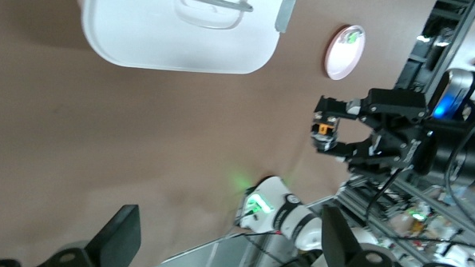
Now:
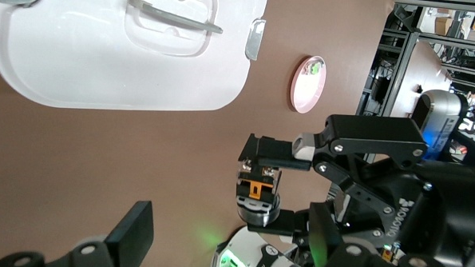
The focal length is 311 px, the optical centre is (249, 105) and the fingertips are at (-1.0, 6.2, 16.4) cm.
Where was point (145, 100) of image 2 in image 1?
[189, 63]
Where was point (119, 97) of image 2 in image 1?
[169, 61]
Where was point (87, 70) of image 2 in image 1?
[146, 40]
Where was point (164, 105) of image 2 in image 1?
[204, 68]
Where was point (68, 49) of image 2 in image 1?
[133, 24]
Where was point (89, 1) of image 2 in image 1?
out of view
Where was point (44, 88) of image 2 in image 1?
[116, 52]
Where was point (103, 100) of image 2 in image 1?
[157, 62]
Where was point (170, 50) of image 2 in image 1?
[209, 24]
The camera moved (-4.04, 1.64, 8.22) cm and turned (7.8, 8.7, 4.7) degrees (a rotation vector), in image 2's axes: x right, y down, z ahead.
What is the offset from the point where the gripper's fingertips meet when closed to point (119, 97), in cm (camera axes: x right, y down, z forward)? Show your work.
Match in image 1: (169, 61)
Lens distortion: small, but the parallax is too slight for a reliable depth
Depth ≈ 33.8 cm
Right of the camera ≈ -14.3 cm
Down from the camera ≈ -0.9 cm
From the fingertips = (right, down, depth) − fingertips = (-14.3, -0.9, 33.8) − (-1.0, 6.2, 16.4) = (-13.3, -7.1, 17.4) cm
If I closed now, would that point be between the fingertips? no
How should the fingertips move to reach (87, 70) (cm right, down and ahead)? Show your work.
Match in image 1: (146, 40)
Lens distortion: small
Corrected for the turn = (146, 40) rotated by (-7.8, -8.7, -4.7) degrees = (89, 91)
Shift in y = 91 − 70 = 21 px
Pixels from centre = 91 − 105 = -14 px
Depth = (focal length × move down − pixels from centre × move ahead) / shift = (311 × 1.64 − (-14) × 8.22) / 21 = (510.04 − (-115.08)) / 21 = 625.12 / 21 = 29.8 cm
Right of the camera ≈ -15.7 cm
Down from the camera ≈ -3.4 cm
From the fingertips = (right, down, depth) − fingertips = (-15.7, -3.4, 29.8) − (-1.0, 6.2, 16.4) = (-14.7, -9.6, 13.4) cm
If I closed now, would that point be between the fingertips? no
